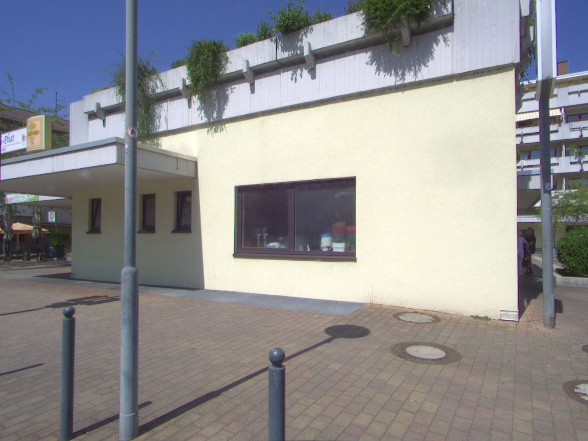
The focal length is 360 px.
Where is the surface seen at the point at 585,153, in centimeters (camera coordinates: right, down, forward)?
(2502, -555, 3012)

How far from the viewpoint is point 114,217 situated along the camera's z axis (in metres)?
10.5

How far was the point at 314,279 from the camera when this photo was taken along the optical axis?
721 cm

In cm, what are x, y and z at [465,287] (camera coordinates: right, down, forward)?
(282, 105, 581)

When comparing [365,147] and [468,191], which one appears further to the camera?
[365,147]

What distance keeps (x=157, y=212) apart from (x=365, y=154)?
574 centimetres

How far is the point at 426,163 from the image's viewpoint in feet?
20.5

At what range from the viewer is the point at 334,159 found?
7.08m

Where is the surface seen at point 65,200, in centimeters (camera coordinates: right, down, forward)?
(-946, -78, 1531)

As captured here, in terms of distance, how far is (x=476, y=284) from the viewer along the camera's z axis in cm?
576

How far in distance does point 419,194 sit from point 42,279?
11062 millimetres

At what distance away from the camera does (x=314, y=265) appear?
7228 mm

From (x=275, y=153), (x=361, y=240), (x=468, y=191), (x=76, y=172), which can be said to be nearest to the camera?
(x=468, y=191)

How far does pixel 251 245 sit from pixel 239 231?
560 millimetres

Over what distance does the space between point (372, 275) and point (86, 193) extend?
9153 millimetres

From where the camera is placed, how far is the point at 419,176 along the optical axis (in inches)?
248

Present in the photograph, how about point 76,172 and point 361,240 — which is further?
point 76,172

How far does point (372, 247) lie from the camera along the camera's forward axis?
6.65 meters

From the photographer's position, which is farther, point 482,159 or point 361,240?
point 361,240

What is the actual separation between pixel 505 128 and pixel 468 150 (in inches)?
23.8

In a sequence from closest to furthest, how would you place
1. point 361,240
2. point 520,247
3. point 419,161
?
point 520,247, point 419,161, point 361,240

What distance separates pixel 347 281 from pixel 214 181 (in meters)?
3.98

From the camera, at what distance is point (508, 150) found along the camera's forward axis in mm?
5621
